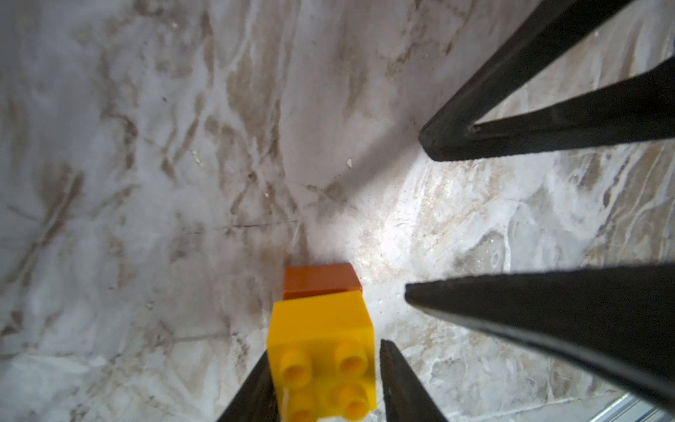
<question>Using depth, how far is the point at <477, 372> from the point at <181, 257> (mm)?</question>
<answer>177 mm or so.</answer>
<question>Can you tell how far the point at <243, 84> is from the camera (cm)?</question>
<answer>I'd estimate 9 cm.</answer>
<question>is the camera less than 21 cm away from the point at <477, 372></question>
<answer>Yes.</answer>
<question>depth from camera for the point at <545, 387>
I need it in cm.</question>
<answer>I'd estimate 16 cm.</answer>
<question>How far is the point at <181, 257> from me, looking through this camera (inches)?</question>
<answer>Depth: 4 in.</answer>
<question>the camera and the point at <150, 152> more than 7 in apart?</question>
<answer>No.</answer>
